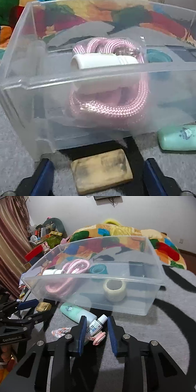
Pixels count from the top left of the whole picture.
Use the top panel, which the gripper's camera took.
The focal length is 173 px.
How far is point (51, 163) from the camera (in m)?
0.11
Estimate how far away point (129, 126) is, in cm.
12.8
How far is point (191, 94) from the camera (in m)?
0.11
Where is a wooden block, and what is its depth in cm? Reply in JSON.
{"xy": [101, 175], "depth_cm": 11.0}
